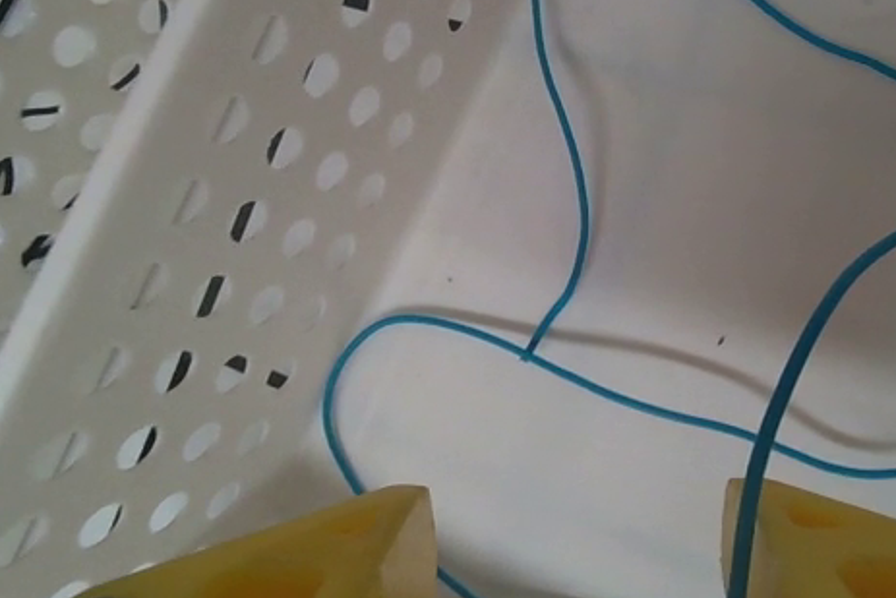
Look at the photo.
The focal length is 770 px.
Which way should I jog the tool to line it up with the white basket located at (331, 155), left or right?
left
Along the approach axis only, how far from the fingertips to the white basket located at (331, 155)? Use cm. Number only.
7.8
